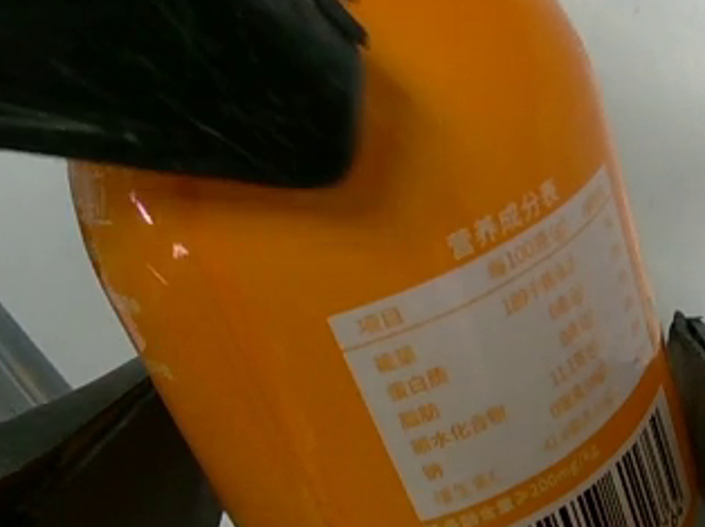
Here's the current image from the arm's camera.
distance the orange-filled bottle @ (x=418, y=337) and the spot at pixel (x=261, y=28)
3.4 centimetres.
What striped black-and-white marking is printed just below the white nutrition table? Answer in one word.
Barcode
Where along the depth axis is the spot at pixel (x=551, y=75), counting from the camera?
8.7 centimetres.
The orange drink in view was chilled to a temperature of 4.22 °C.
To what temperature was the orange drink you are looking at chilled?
The orange drink was chilled to 4.22 °C.
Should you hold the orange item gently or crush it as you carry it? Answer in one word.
Gently
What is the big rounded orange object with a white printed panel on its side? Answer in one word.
Bottle
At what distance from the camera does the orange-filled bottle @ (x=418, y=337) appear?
8.5 centimetres.
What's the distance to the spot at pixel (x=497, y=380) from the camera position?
8.8 centimetres.
